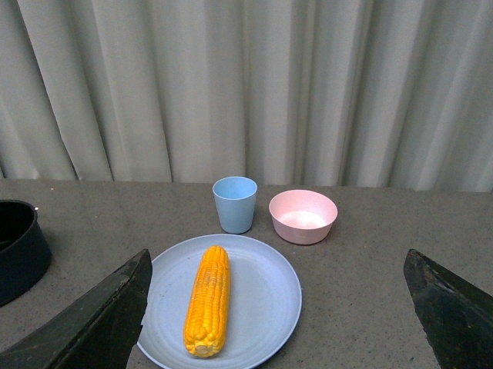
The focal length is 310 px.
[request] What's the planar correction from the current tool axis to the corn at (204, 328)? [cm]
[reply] 5.5 centimeters left and 23.3 centimeters down should do it.
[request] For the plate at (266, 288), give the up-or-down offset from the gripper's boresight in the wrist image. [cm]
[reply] Approximately 27.5 centimeters down.
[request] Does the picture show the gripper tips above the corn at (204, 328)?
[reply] Yes.
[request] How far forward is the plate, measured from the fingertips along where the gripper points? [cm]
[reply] 23.2 centimeters along the approach axis.
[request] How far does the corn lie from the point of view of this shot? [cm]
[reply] The depth is 33.6 centimeters.
